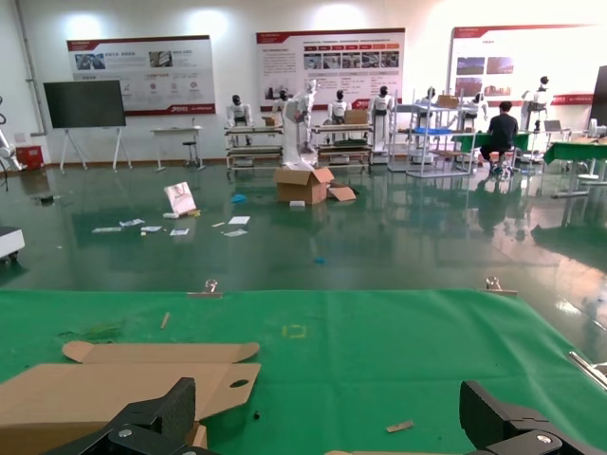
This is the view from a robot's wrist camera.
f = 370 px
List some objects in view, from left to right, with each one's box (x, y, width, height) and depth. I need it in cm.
- open cardboard box: [0, 342, 261, 113]; 41.4 cm
- red box: [16, 146, 28, 24]; 629.4 cm
- black display screen: [44, 81, 81, 48]; 613.7 cm
- white wall poster: [67, 36, 148, 80]; 649.0 cm
- white paper bag: [164, 182, 32, 33]; 387.4 cm
- black stool: [182, 141, 17, 26]; 691.9 cm
- metal binder clip: [188, 279, 35, 20]; 79.9 cm
- white humanoid robot: [227, 95, 26, 51]; 670.3 cm
- white paper sheet: [229, 216, 21, 9]; 415.6 cm
- flattened cardboard box: [273, 168, 61, 37]; 421.4 cm
- white humanoid robot: [325, 90, 27, 53]; 659.7 cm
- white humanoid robot: [368, 86, 26, 67]; 652.3 cm
- white humanoid robot: [521, 76, 32, 55]; 618.3 cm

